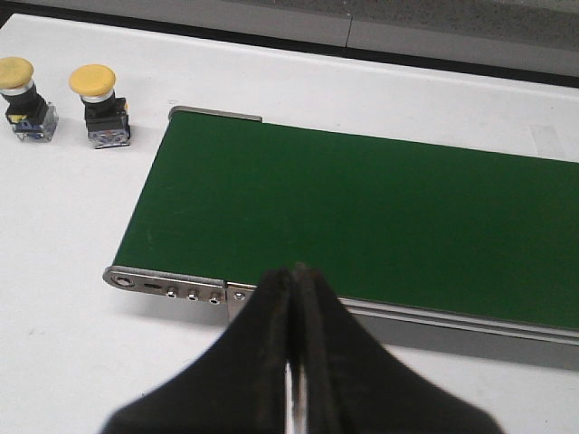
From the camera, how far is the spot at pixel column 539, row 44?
Looking through the camera, the spot at pixel column 539, row 44 is about 50.4 cm away.
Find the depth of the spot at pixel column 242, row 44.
In camera coordinates, the spot at pixel column 242, row 44 has a depth of 55.0 cm.
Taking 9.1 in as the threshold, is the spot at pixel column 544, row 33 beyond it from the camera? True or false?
true
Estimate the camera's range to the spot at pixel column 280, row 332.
The distance between the lens and the spot at pixel column 280, row 332 is 8.3 cm.
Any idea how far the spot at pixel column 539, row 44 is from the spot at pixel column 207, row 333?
The spot at pixel column 207, row 333 lies at a distance from the spot at pixel column 539, row 44 of about 47.0 cm.
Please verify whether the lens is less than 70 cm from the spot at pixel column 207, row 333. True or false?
true
